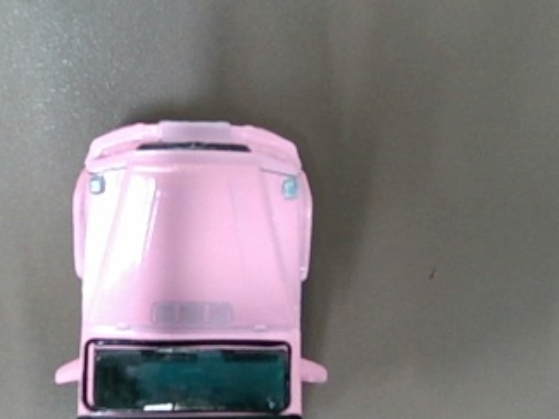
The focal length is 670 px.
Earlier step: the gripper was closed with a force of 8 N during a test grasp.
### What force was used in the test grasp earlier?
8 N

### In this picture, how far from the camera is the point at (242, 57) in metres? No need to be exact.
0.16m

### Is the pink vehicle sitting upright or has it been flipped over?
Upright

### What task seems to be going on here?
The camera is looking down at a pink toy car, perhaps to pick it up, but no gripper is in view so the task isn't certain.

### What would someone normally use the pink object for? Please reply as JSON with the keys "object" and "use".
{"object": "toy car", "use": "playing with, by rolling it along a surface"}

